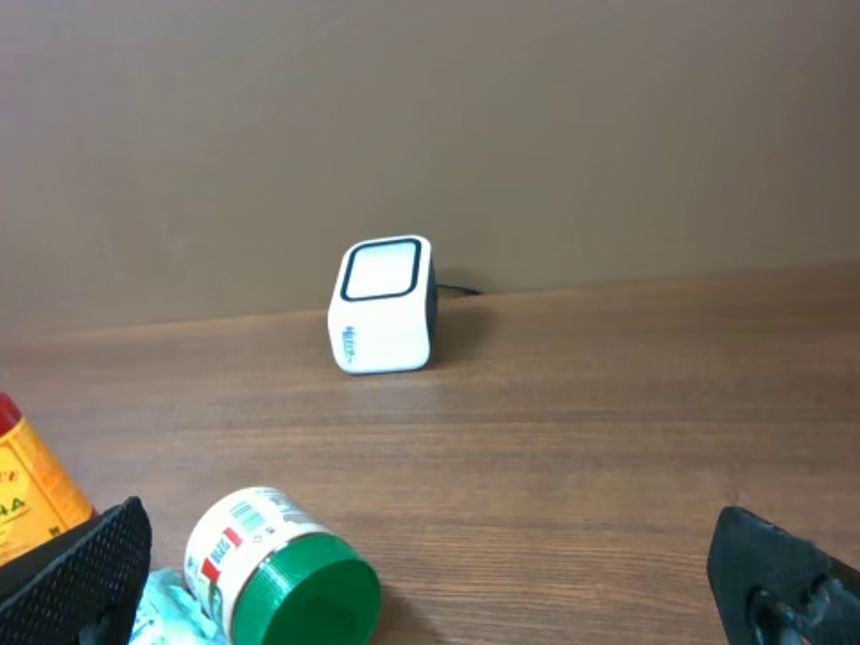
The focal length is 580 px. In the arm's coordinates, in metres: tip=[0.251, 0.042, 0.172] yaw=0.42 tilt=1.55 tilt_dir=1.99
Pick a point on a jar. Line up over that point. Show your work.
Jar: at (282, 583)
Spot straight below the gripper: below the picture
Gap right in the picture ~ -0.083 m
Gap up in the picture ~ 0.097 m
Picture right, in the arm's axes = (cos(yaw), sin(yaw)) = (cos(0.42), sin(0.42)) = (0.913, 0.408)
Picture up, in the arm's axes = (-sin(yaw), cos(yaw)) = (-0.408, 0.913)
Move = gap right * picture right + gap up * picture up = -0.083 * (0.913, 0.408) + 0.097 * (-0.408, 0.913) = (-0.115, 0.055) m
Target = tip + move = (0.251, 0.042) + (-0.115, 0.055) = (0.136, 0.097) m
Distance to move = sqrt((-0.115)**2 + 0.055**2) = 0.127 m
Lined up already (within 0.02 m)? 0.127 >= 0.02, so no
